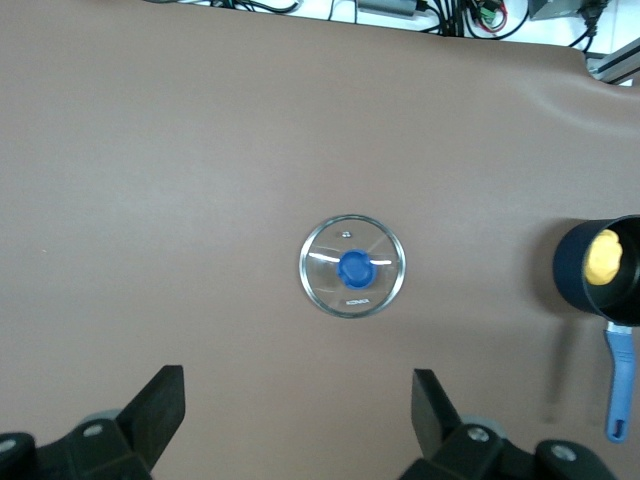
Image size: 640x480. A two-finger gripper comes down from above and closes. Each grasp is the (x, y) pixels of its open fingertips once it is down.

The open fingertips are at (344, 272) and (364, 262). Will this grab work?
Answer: No

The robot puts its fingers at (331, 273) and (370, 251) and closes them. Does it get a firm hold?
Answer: Yes

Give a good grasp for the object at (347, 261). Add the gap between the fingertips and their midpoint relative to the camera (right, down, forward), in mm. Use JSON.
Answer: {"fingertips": [[341, 288], [368, 247]], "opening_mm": 79, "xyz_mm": [50, 38, 622]}

